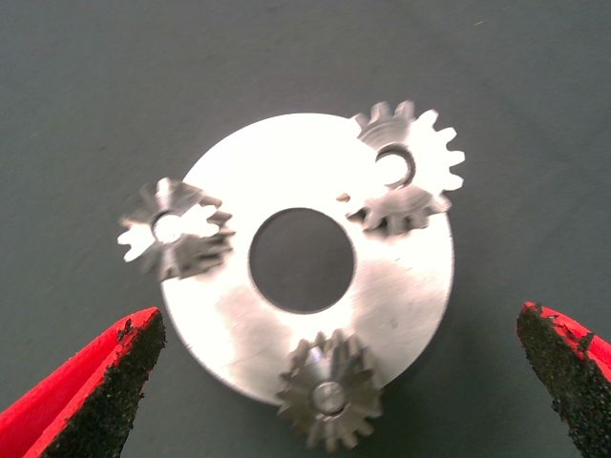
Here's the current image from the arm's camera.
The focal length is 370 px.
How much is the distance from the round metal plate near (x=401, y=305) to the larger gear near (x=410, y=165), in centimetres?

6.5 cm

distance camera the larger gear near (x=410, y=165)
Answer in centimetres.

13.9 cm

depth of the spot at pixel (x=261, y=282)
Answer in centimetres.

17.6 cm

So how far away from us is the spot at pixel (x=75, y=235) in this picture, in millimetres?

178 mm

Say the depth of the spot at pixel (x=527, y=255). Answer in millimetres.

166 mm

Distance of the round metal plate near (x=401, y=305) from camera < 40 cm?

yes

